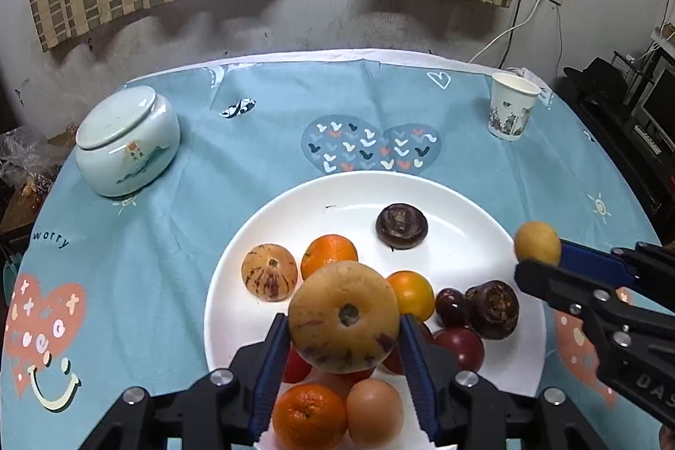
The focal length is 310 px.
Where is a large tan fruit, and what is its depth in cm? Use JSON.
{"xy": [344, 311], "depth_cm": 11.1}
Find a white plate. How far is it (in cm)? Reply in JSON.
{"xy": [465, 251], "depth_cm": 25.5}
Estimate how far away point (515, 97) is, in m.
0.314
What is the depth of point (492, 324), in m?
0.200
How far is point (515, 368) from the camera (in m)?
0.192
